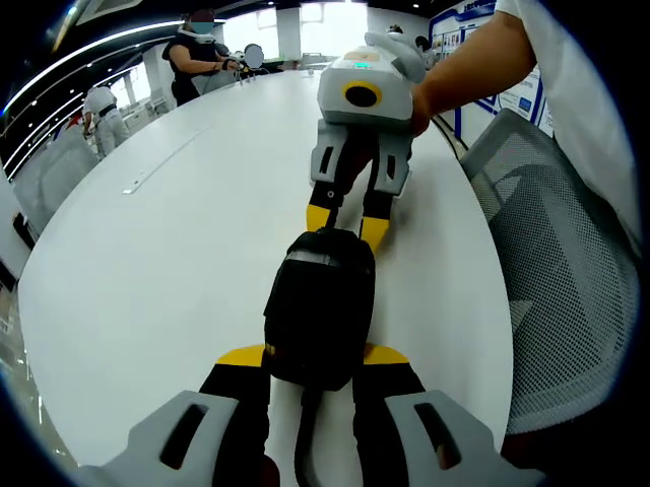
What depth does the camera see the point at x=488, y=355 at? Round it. About 13 cm
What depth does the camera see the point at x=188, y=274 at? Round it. About 18 cm
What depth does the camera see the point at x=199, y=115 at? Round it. About 56 cm
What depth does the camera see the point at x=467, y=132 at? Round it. About 190 cm
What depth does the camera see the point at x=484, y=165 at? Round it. About 29 cm
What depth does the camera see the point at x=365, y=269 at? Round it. About 8 cm
